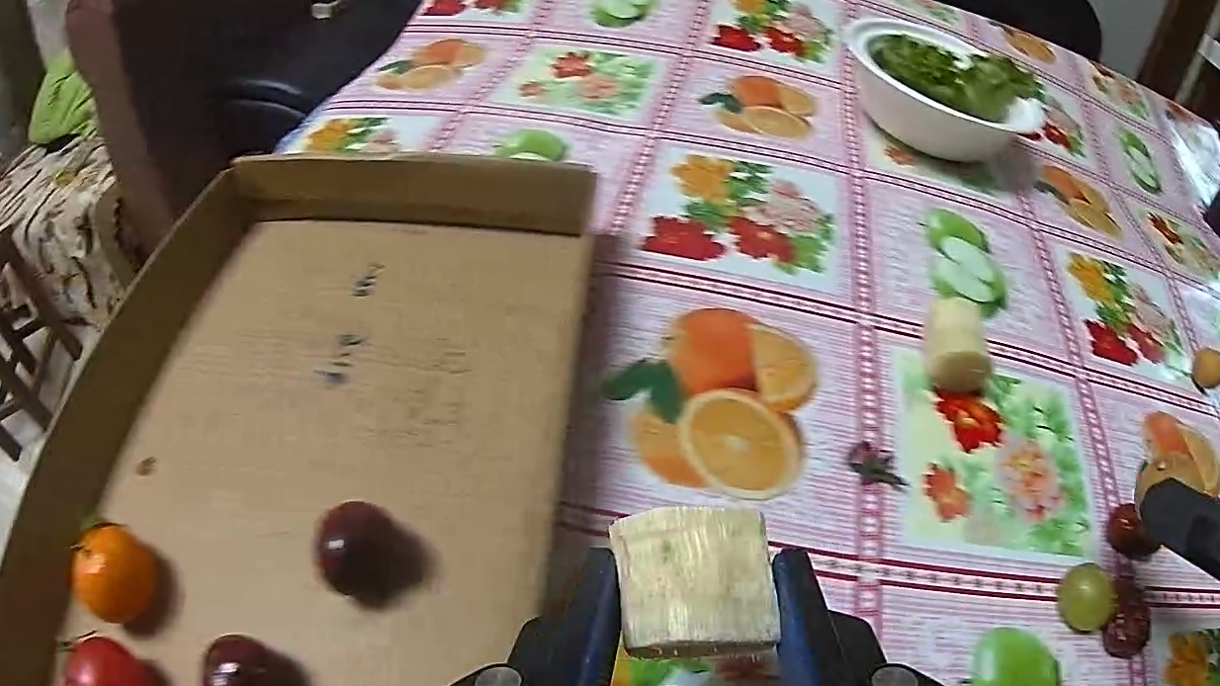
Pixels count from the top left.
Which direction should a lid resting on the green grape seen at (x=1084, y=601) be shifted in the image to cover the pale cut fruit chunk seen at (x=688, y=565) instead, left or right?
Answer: left
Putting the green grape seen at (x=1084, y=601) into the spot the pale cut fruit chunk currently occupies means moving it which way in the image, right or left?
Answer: left
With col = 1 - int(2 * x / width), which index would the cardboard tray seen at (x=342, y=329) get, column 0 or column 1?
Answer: column 1
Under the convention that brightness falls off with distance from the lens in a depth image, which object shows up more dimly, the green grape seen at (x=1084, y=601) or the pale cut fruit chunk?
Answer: the green grape
